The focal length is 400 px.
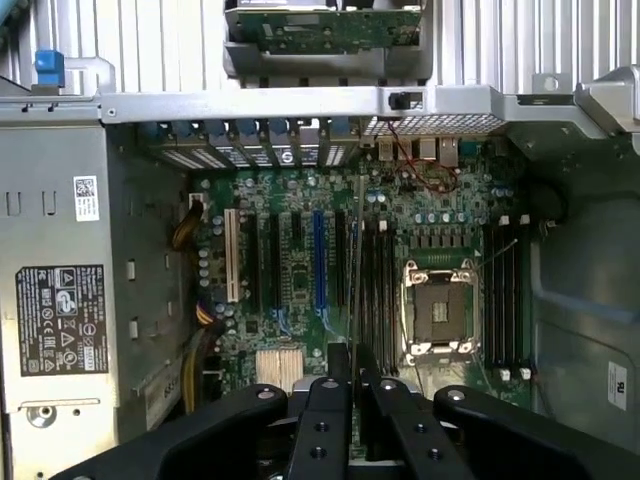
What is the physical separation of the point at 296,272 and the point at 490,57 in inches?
11.58

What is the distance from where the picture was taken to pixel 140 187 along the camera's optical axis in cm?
26.8

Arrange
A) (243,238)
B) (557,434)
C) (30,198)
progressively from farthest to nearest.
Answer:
(243,238)
(30,198)
(557,434)

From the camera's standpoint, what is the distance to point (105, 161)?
0.739 ft

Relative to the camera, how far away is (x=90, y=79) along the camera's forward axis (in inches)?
9.68

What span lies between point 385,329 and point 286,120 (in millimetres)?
222

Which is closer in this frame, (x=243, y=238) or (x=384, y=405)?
(x=384, y=405)

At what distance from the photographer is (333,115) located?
0.738 ft

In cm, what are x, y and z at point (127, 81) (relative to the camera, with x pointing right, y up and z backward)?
(-18.9, 16.1, -38.4)

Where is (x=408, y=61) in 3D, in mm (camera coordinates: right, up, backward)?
(86, 177, -378)

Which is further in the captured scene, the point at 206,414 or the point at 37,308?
the point at 37,308

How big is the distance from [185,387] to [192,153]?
176mm

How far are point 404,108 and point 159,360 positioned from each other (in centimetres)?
24.8

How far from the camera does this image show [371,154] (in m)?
0.374

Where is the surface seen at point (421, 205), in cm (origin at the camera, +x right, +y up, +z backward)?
(9.9, 3.8, -38.0)

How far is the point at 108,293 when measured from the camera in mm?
228

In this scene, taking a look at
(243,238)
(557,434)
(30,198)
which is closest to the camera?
(557,434)

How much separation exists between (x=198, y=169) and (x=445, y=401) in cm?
32.4

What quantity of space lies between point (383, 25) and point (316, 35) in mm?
58

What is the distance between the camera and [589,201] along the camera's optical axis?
11.95 inches

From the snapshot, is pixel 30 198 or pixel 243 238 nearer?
pixel 30 198

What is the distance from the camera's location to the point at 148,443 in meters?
0.080

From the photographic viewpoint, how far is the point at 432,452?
0.250ft
